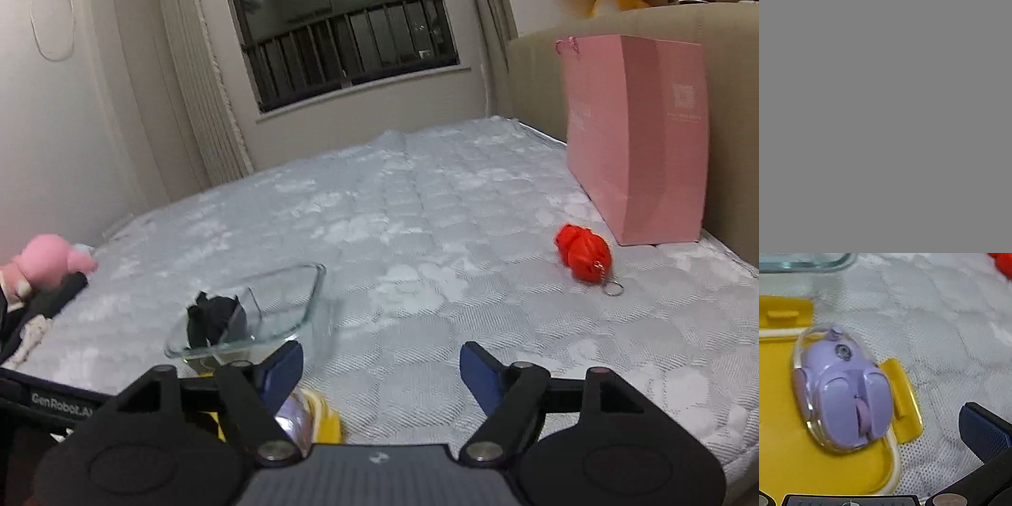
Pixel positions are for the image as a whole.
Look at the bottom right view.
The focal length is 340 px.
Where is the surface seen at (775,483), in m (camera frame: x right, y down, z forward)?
(-0.066, 0.067, 0.198)

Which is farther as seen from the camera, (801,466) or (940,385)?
(940,385)

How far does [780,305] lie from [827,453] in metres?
0.11

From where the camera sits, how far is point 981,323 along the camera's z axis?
0.37 meters

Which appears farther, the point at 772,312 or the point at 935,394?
the point at 935,394

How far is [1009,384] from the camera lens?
0.35 m

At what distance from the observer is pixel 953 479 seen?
263mm

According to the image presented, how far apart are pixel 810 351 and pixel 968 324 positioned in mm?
202

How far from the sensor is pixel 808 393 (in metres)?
0.21

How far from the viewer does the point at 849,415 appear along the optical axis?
209mm

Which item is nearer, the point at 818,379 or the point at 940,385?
the point at 818,379

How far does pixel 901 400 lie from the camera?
0.26m

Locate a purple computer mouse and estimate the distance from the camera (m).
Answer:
(845, 385), 0.210 m

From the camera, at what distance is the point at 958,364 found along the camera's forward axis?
32.3 centimetres

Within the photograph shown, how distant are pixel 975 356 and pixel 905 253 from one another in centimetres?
14.2

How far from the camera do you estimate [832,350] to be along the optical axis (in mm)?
222

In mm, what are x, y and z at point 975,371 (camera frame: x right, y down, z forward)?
(90, -6, 331)

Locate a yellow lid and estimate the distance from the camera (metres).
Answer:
(759,377), 0.224 metres

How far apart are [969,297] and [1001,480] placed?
344 millimetres
